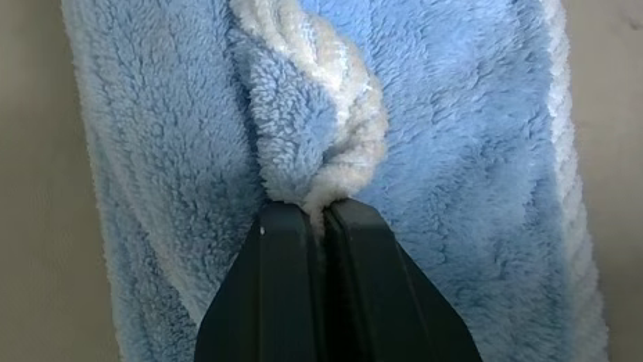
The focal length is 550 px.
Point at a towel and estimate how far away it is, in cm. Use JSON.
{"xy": [391, 52], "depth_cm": 10.2}
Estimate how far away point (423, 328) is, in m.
0.065
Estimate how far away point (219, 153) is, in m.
0.094
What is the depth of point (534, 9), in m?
0.106
